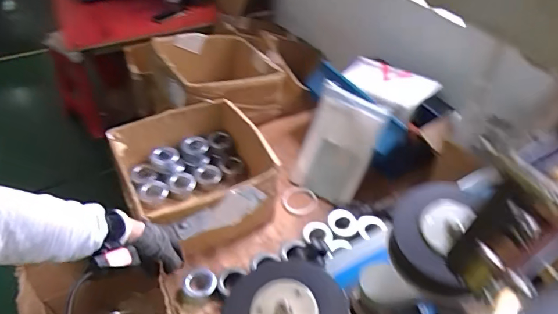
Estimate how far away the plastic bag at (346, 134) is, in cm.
107.6
